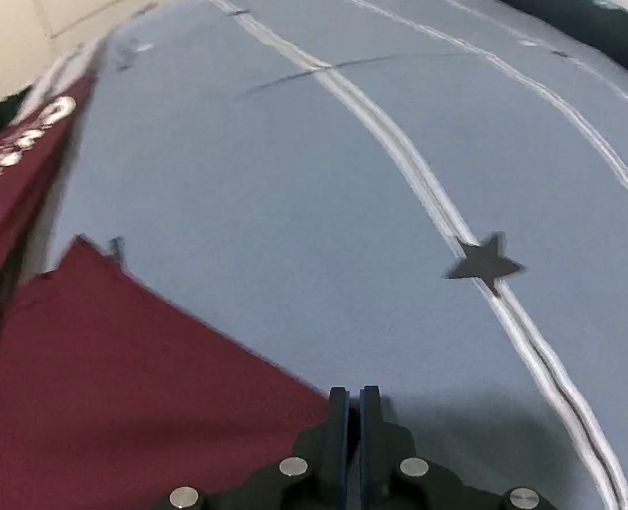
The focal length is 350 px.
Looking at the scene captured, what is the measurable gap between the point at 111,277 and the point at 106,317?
24mm

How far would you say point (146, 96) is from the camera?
0.929ft

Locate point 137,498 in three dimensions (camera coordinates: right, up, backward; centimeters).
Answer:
(-7.1, -8.8, -9.9)

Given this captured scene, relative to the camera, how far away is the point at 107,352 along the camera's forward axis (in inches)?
5.32

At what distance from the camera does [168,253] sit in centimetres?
16.6

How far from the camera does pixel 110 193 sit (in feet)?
0.658

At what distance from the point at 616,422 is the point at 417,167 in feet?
0.534

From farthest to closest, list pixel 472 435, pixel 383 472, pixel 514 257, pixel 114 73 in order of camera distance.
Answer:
pixel 114 73 → pixel 514 257 → pixel 472 435 → pixel 383 472

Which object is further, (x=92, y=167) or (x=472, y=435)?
(x=92, y=167)

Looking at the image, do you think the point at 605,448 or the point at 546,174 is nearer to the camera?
the point at 605,448

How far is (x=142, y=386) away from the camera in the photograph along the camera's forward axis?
12.5cm

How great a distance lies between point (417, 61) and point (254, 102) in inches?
5.76

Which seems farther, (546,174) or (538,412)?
(546,174)

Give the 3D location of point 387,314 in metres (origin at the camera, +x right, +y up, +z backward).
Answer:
(0.029, -0.023, -0.136)

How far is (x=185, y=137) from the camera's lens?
22.4cm

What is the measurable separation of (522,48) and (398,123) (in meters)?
0.267

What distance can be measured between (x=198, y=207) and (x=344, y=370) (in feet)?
0.377

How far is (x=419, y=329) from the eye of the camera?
0.429 feet

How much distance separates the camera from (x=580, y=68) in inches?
11.46

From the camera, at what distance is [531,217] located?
0.526 ft

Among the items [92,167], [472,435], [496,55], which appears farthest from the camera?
[496,55]

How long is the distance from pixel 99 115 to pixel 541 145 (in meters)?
0.377

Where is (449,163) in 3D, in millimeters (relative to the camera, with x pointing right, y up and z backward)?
(75, 54, -186)
